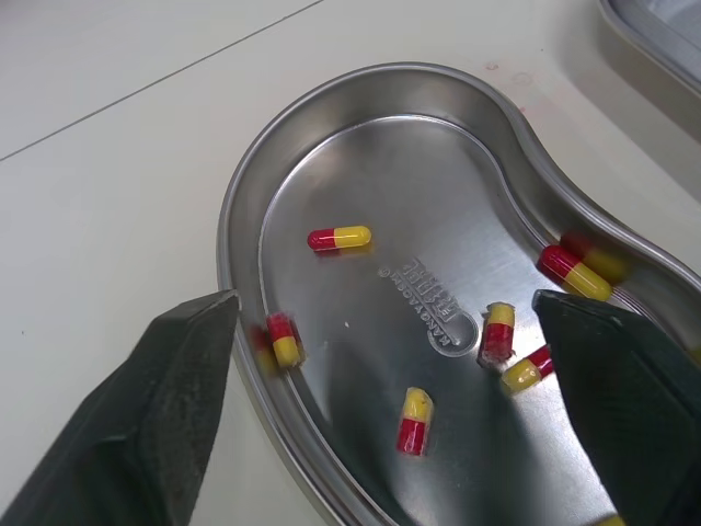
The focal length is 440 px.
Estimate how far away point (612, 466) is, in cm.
7.3
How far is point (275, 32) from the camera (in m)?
0.232
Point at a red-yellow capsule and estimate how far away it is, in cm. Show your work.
Location: (346, 236)
Endpoints: (307, 241), (371, 234)
Size in the image = √((371 - 307)² + (241 - 234)²) = 64 px
Physical size ≈ 2.3 cm
Distance from the camera = focal length · physical size / size in the image = 440 · 2.3 / 64 = 15.8 cm
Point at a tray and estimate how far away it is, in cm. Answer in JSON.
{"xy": [414, 152], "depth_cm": 16.5}
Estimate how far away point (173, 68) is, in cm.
23.8
